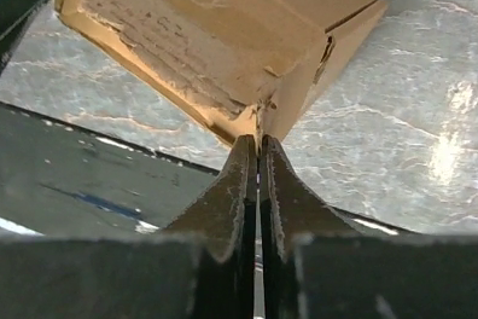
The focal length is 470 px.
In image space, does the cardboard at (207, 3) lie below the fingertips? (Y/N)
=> N
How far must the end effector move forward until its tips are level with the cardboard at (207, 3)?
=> 1.2 inches
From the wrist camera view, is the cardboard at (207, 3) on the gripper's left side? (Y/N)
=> Y
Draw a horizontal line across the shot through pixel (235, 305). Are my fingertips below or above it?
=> above
